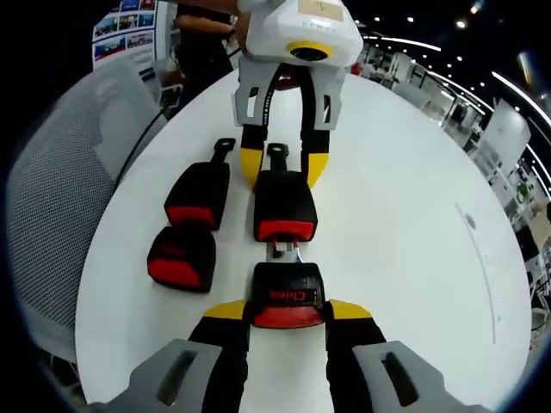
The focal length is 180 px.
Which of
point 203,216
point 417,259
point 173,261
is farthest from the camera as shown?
point 417,259

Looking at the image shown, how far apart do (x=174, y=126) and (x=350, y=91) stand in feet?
2.164

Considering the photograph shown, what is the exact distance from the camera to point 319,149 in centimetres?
16.8

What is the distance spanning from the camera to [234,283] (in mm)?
137

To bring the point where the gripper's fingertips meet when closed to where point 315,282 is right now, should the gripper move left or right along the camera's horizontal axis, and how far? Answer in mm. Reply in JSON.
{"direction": "right", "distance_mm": 19}

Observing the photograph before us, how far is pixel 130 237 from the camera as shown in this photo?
0.143m

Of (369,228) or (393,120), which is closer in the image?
(369,228)

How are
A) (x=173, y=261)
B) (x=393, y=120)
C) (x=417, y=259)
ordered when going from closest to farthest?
(x=173, y=261) < (x=417, y=259) < (x=393, y=120)

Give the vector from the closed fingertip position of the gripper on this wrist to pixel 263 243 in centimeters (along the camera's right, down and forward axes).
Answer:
(-2.0, -3.4, 3.6)

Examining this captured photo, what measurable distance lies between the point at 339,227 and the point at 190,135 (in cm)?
26.7

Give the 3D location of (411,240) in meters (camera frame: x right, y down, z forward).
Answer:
(0.160, 0.034, 0.181)

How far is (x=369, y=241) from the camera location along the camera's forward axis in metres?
0.175

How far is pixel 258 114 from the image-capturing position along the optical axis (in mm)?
139

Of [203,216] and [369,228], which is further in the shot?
[369,228]

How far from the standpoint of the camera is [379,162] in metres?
0.270

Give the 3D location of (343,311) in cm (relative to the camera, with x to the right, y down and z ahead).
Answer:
(3.4, 5.4, 8.6)

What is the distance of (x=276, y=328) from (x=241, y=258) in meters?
0.067

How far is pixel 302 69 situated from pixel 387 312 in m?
0.233

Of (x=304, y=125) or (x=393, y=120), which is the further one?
(x=393, y=120)

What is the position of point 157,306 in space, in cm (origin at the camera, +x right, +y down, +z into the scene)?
(-10.4, 7.9, 11.2)

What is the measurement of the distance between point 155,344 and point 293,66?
265 mm

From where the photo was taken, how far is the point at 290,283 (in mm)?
115

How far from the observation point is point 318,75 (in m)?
0.123

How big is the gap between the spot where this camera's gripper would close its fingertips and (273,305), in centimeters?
2.4

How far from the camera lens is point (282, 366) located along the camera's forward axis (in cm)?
10.1

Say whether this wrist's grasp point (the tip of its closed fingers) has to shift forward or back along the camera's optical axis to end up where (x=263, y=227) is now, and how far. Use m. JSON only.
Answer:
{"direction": "forward", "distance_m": 0.020}

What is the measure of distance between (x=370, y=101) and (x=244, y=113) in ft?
2.143
